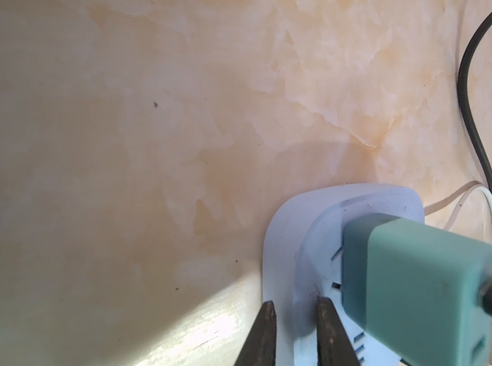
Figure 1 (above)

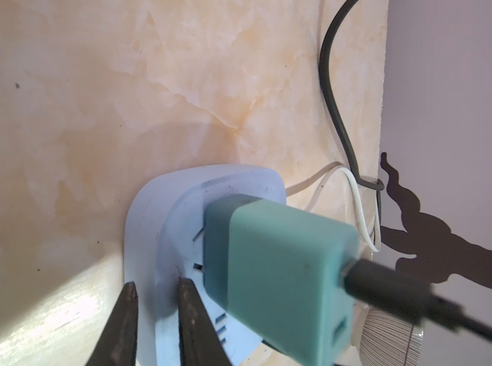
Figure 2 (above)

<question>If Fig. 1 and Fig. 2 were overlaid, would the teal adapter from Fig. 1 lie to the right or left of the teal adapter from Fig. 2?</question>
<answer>Right</answer>
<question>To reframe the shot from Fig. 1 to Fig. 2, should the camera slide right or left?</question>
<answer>Right</answer>
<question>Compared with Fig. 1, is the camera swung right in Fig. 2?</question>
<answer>Yes</answer>
